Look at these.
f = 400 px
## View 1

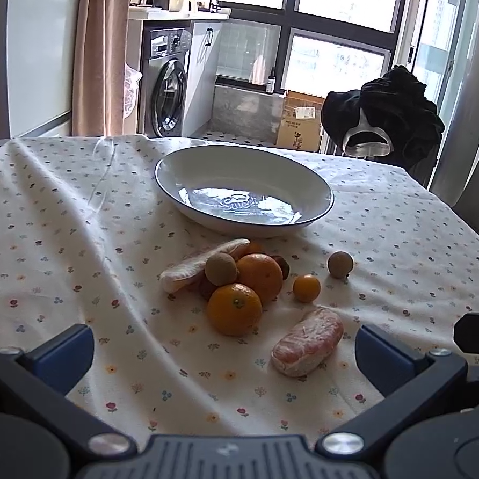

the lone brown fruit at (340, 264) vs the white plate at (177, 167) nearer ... the lone brown fruit
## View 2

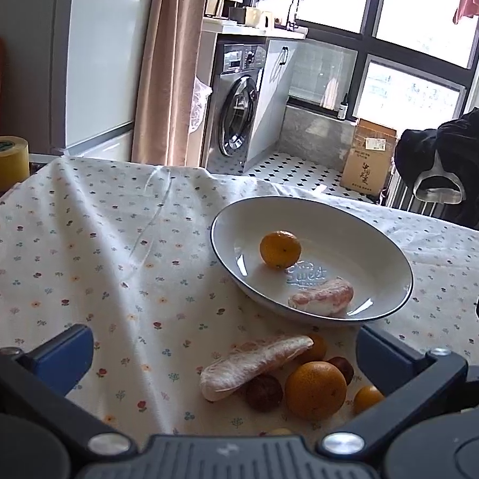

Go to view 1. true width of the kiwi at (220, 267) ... 2.6 cm
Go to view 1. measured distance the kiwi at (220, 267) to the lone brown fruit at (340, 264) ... 13.5 cm
